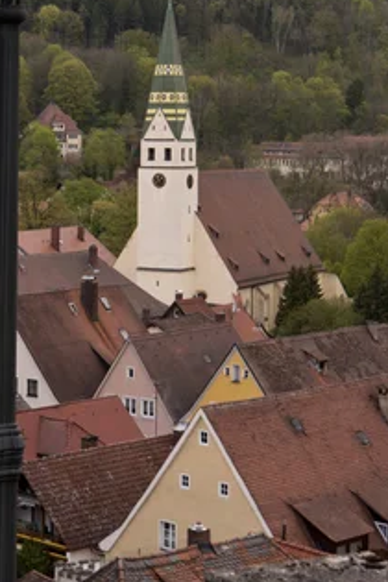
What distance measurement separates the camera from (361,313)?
5715 cm

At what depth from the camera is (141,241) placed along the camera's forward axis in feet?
201

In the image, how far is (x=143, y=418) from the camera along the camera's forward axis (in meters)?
36.9

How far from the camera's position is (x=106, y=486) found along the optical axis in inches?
1085

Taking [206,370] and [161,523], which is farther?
[206,370]

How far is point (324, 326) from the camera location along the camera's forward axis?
5197 centimetres

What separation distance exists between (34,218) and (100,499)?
45157 millimetres

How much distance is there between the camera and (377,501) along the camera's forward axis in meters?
26.7

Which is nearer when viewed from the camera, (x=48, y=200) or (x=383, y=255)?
(x=383, y=255)

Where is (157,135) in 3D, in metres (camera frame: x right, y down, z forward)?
(-1.54, -6.65, 62.58)

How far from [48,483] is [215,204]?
3824cm

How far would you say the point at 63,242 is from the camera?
61100 mm

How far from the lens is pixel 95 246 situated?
5532cm

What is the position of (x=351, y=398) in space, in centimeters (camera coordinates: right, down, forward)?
(312, 212, 2922)

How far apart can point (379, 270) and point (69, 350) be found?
22.1m

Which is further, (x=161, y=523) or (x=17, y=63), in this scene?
(x=161, y=523)

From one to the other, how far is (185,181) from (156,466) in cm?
3463

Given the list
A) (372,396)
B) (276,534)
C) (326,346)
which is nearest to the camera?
(276,534)

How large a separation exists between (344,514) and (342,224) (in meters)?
47.6

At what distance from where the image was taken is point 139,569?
17.7 m

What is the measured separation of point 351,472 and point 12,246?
2321 cm

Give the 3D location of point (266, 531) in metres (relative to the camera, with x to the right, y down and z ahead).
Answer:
(1.22, 4.02, 24.77)

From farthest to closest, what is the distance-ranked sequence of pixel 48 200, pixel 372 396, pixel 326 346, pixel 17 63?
1. pixel 48 200
2. pixel 326 346
3. pixel 372 396
4. pixel 17 63
